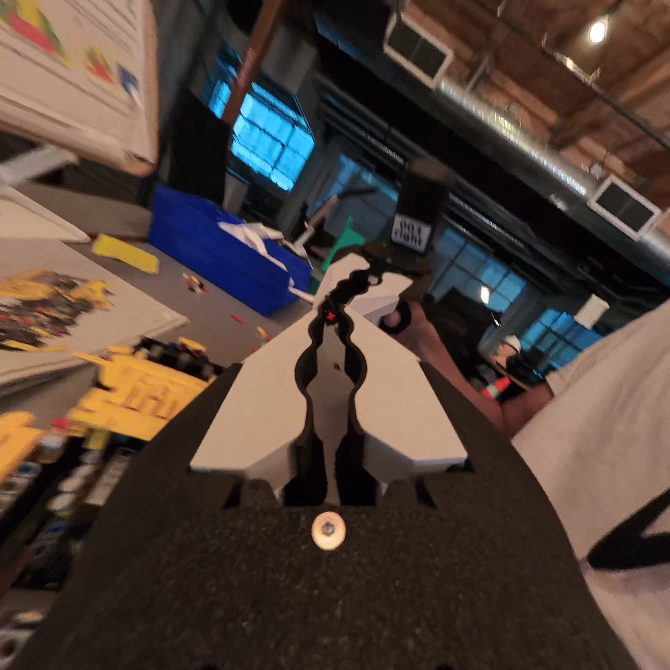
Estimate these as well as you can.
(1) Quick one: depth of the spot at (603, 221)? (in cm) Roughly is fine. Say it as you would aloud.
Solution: Three hundred twenty-three centimetres
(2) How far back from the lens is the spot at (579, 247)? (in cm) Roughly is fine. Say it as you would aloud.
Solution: Four hundred sixty-one centimetres
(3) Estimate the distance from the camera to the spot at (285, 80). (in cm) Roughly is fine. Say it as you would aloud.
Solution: Four hundred seventy-four centimetres
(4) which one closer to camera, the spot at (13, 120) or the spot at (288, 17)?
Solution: The spot at (13, 120)
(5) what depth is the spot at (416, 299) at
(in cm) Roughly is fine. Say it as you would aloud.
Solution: Twenty-five centimetres
